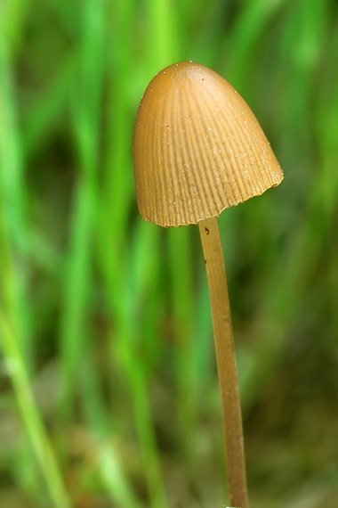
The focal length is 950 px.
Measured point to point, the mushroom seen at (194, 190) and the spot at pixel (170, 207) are 0.4 centimetres apart.
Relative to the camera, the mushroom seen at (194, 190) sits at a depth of 12.5 centimetres.
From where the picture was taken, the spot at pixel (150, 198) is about 12.9 centimetres away.
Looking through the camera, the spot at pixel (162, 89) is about 12.7 centimetres away.
